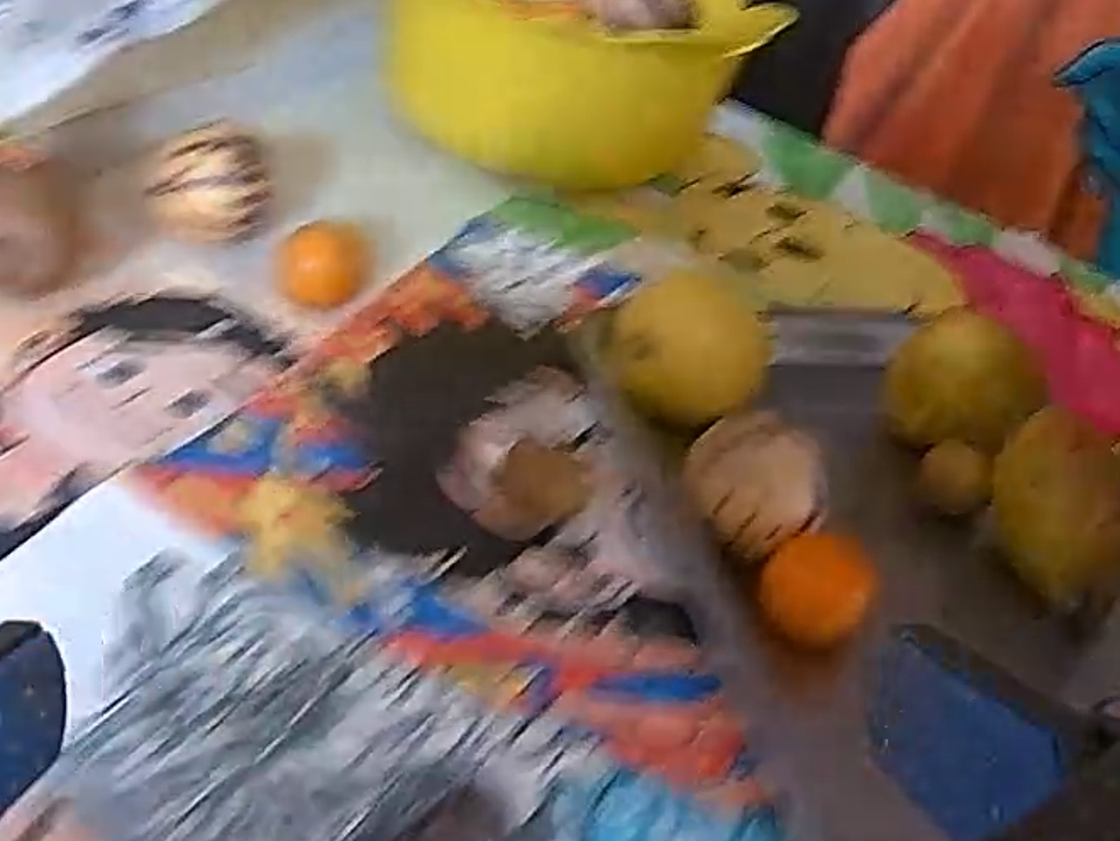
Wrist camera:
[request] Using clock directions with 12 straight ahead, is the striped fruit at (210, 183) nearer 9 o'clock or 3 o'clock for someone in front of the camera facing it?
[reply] 3 o'clock.
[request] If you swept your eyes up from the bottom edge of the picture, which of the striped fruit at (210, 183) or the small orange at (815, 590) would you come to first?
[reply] The small orange.
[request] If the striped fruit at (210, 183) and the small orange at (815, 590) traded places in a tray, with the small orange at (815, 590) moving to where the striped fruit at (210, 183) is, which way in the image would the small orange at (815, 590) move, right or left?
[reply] Left.
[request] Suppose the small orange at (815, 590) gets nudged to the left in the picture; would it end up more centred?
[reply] Yes.
